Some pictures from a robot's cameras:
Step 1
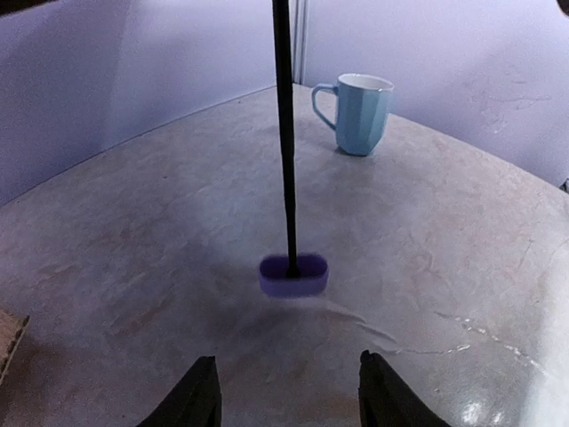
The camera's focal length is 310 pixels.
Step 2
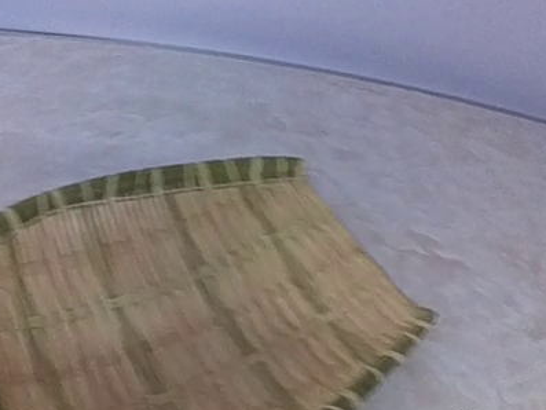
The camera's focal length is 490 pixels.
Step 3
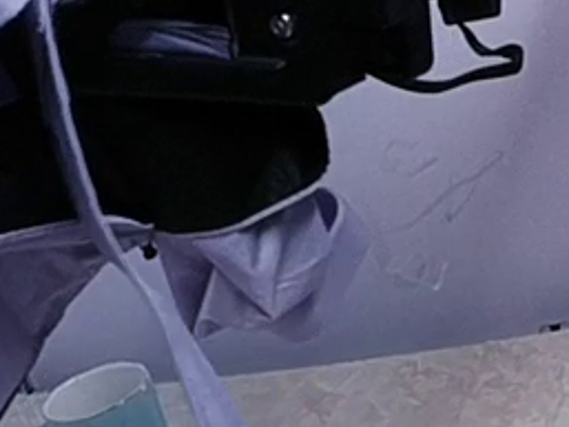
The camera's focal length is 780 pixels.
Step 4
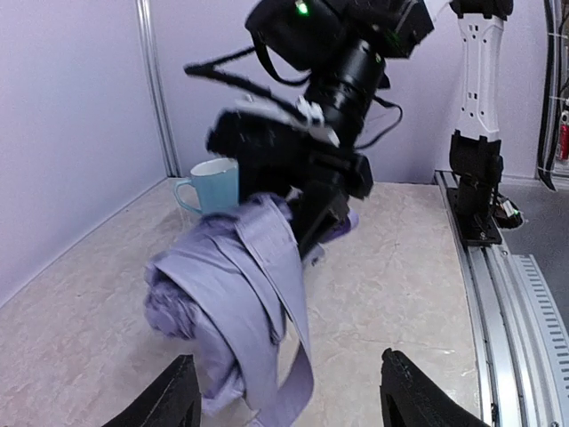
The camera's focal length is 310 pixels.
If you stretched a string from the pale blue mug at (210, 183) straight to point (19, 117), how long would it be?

41.7 centimetres

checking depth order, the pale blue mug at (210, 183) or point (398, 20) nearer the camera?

point (398, 20)

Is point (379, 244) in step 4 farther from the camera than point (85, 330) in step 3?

no

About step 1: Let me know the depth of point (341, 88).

41.2 centimetres

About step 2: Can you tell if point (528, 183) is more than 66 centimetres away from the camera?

no

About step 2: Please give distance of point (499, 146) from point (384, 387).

30.6 centimetres

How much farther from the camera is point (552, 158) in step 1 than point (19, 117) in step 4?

7.2 centimetres

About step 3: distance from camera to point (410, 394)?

63.6 centimetres

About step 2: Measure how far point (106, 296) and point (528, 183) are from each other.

37.4 centimetres

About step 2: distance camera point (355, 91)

43.6 centimetres

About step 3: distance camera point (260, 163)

21.1 centimetres

